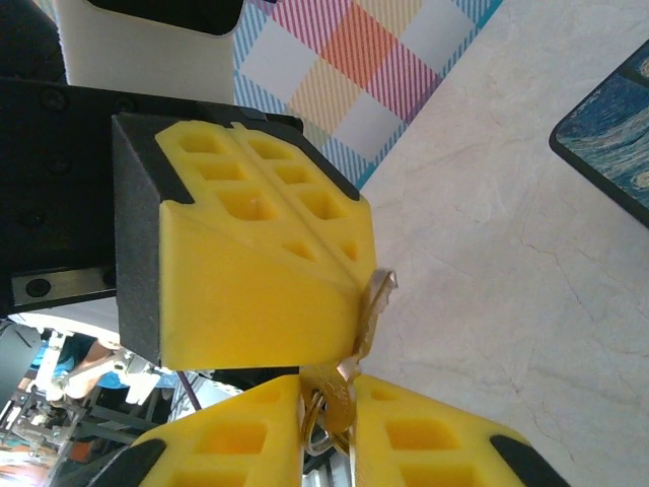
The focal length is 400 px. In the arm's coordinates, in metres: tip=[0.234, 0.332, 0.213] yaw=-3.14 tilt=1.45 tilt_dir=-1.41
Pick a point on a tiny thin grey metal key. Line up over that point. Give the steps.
Tiny thin grey metal key: pixel (377, 294)
Spot straight below the gripper: (326, 395)
Error right in the image ≈ 0.034 m
Error up in the image ≈ -0.002 m
Image right, in the arm's axes = (cos(yaw), sin(yaw)) = (cos(-3.14), sin(-3.14)) = (-1.000, -0.002)
Image up, in the arm's axes = (-sin(yaw), cos(yaw)) = (0.002, -1.000)
Move = error right * image right + error up * image up = 0.034 * (-1.000, -0.002) + (-0.002) * (0.002, -1.000) = (-0.034, 0.002) m
Goal = tip + move = (0.234, 0.332) + (-0.034, 0.002) = (0.200, 0.334) m
Length of the move = sqrt((-0.034)^2 + 0.002^2) = 0.034 m
Lined up already (within 0.02 m)? 0.034 >= 0.02, so no
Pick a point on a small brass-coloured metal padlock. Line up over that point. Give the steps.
Small brass-coloured metal padlock: pixel (335, 398)
Spot straight below the gripper: (326, 395)
Error right in the image ≈ 0.009 m
Error up in the image ≈ -0.007 m
Image right, in the arm's axes = (cos(yaw), sin(yaw)) = (cos(-3.14), sin(-3.14)) = (-1.000, -0.002)
Image up, in the arm's axes = (-sin(yaw), cos(yaw)) = (0.002, -1.000)
Move = error right * image right + error up * image up = 0.009 * (-1.000, -0.002) + (-0.007) * (0.002, -1.000) = (-0.009, 0.007) m
Goal = tip + move = (0.234, 0.332) + (-0.009, 0.007) = (0.225, 0.339) m
Length of the move = sqrt((-0.009)^2 + 0.007^2) = 0.011 m
Lined up already (within 0.02 m)? 0.011 < 0.02, so yes
